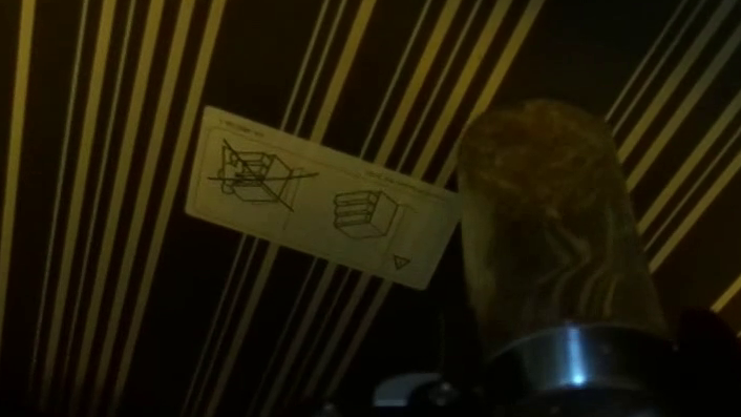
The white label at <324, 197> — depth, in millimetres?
Estimated at 292 millimetres.
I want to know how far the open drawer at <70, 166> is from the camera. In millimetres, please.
That's 290 millimetres.
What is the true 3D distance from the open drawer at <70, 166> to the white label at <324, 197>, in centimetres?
Straight line: 9.6 centimetres.
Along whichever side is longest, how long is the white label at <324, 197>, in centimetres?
My estimate is 10.0 centimetres.
